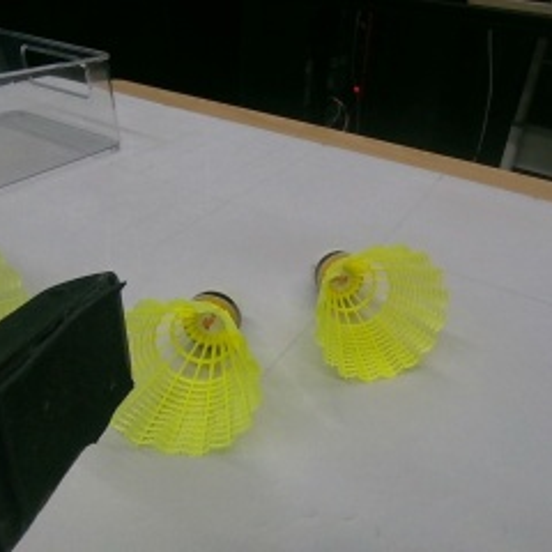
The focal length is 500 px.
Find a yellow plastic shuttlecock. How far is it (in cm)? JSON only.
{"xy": [382, 297], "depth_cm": 25.8}
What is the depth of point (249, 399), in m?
0.204
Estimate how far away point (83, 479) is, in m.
0.180
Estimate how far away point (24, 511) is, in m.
0.059
